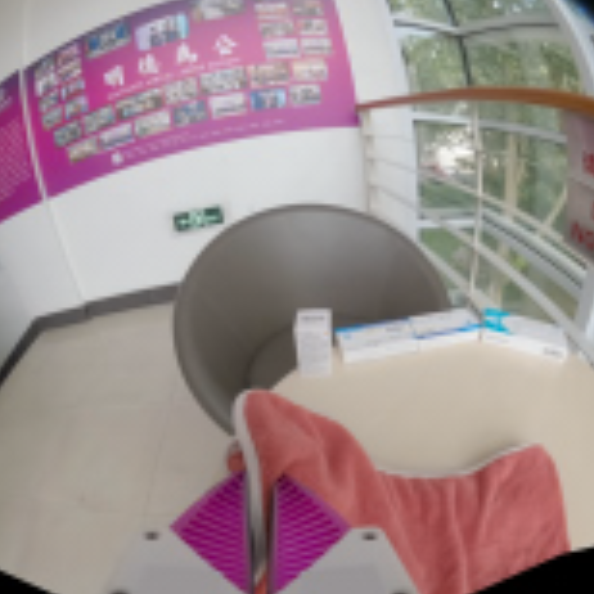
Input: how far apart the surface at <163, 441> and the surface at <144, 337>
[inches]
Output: 37.2
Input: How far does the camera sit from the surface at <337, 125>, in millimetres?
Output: 1950
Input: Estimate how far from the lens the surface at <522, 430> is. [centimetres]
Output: 30.3
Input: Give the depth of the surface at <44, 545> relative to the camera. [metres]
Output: 0.738
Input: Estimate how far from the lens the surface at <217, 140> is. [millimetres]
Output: 1929
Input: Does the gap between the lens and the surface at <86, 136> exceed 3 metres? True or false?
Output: false
